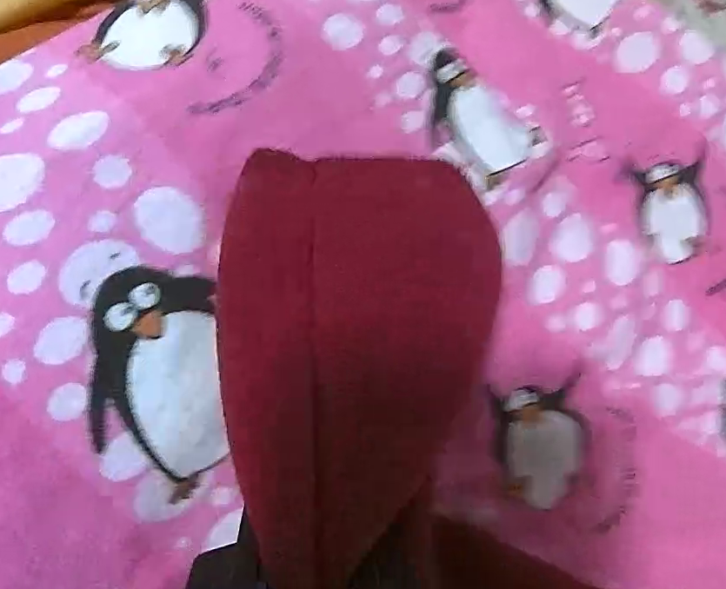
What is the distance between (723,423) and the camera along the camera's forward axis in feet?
0.61

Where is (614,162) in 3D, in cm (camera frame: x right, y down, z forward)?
(11.6, -6.4, 22.5)

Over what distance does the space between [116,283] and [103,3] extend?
0.15 meters

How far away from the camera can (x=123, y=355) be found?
107mm

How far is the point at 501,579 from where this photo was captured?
0.13 metres

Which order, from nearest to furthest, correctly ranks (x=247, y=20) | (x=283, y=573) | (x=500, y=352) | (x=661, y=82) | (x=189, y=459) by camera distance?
1. (x=283, y=573)
2. (x=189, y=459)
3. (x=247, y=20)
4. (x=500, y=352)
5. (x=661, y=82)

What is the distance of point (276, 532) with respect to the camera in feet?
0.28

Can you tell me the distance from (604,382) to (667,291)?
0.205ft

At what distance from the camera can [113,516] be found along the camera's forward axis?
0.10m

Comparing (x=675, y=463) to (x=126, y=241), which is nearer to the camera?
(x=126, y=241)

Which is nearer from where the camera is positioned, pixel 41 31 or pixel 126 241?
pixel 126 241

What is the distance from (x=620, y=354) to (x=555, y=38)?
0.15m

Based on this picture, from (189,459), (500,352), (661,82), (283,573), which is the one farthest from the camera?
(661,82)

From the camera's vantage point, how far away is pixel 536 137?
0.662ft

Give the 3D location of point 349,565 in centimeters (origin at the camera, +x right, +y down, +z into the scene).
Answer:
(-0.2, 4.6, 8.4)

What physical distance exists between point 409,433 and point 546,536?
9.0 centimetres

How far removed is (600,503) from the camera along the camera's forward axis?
0.16 metres

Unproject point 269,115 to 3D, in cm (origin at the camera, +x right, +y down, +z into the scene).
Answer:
(-2.6, -5.2, 14.8)

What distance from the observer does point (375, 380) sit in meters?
0.10

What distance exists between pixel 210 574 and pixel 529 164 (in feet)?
0.57

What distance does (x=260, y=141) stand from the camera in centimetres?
14.5

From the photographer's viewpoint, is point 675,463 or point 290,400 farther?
point 675,463

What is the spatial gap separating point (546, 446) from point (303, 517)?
0.366 feet
